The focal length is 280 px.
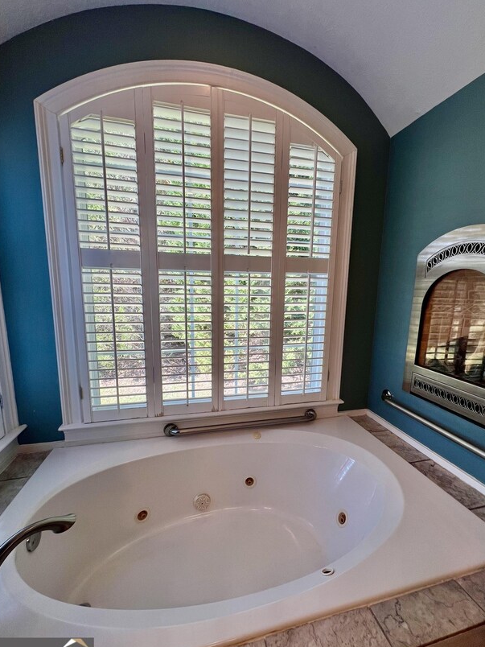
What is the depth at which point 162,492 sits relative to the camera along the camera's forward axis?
1516mm

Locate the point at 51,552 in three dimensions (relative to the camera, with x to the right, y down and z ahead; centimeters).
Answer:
(-77, 93, 113)

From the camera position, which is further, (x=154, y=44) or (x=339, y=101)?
(x=339, y=101)

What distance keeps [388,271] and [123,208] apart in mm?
1594

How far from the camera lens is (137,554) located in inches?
54.6

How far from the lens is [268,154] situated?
59.5 inches

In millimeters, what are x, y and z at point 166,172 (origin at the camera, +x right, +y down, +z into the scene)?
(-376, -746, 1407)

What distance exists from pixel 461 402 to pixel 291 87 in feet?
6.07

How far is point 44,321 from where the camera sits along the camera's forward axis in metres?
1.45

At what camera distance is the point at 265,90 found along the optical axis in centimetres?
149

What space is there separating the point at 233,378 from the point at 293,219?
99 cm

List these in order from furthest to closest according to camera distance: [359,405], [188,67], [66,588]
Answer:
[359,405]
[188,67]
[66,588]

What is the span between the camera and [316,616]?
757mm

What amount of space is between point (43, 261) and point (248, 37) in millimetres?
1538

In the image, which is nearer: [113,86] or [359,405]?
[113,86]

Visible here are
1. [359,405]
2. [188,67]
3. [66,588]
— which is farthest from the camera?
[359,405]

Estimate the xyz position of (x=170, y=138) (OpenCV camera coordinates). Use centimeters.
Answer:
(-35, -91, 140)

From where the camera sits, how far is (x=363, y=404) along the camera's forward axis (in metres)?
1.98

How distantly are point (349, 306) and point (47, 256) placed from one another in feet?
5.72

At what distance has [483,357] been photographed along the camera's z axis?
1.23m

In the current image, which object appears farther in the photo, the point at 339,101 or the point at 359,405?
the point at 359,405

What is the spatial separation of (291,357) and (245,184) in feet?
3.35

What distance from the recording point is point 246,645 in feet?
2.30
